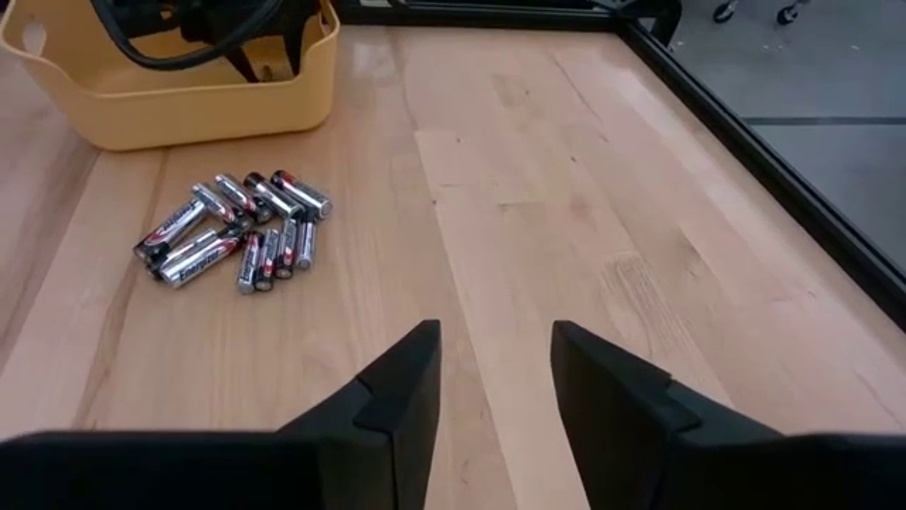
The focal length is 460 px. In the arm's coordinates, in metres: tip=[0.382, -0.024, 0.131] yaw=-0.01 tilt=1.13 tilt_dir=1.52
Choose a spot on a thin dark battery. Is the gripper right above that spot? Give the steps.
Thin dark battery: at (272, 235)
Spot straight below the gripper: (454, 508)
Error right in the image ≈ -0.115 m
Error up in the image ≈ 0.147 m
Image right, in the arm's axes = (cos(yaw), sin(yaw)) = (cos(-0.01), sin(-0.01)) = (1.000, -0.010)
Image up, in the arm's axes = (-sin(yaw), cos(yaw)) = (0.010, 1.000)
Move = error right × image right + error up × image up = -0.115 × (1.000, -0.010) + 0.147 × (0.010, 1.000) = (-0.114, 0.148) m
Goal = tip + move = (0.382, -0.024) + (-0.114, 0.148) = (0.268, 0.124) m
Distance to move = √((-0.114)² + 0.148²) = 0.187 m
Lined up (within 0.02 m)? 0.187 ≥ 0.02, so no
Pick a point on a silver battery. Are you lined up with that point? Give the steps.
Silver battery: at (252, 204)
Spot straight below the gripper: (454, 508)
Error right in the image ≈ -0.134 m
Error up in the image ≈ 0.172 m
Image right, in the arm's axes = (cos(yaw), sin(yaw)) = (cos(-0.01), sin(-0.01)) = (1.000, -0.010)
Image up, in the arm's axes = (-sin(yaw), cos(yaw)) = (0.010, 1.000)
Move = error right × image right + error up × image up = -0.134 × (1.000, -0.010) + 0.172 × (0.010, 1.000) = (-0.132, 0.173) m
Goal = tip + move = (0.382, -0.024) + (-0.132, 0.173) = (0.250, 0.149) m
Distance to move = √((-0.132)² + 0.173²) = 0.218 m
Lined up (within 0.02 m)? 0.218 ≥ 0.02, so no
